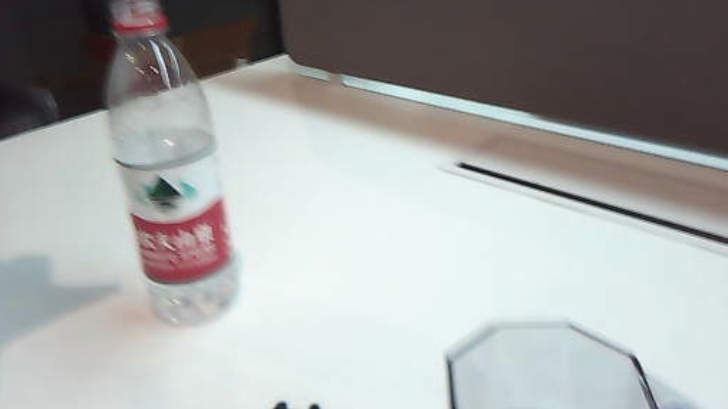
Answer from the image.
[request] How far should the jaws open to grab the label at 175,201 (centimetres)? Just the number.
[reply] 5.8
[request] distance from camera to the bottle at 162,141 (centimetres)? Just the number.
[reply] 41.2
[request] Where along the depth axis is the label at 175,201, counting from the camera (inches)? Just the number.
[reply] 16.8
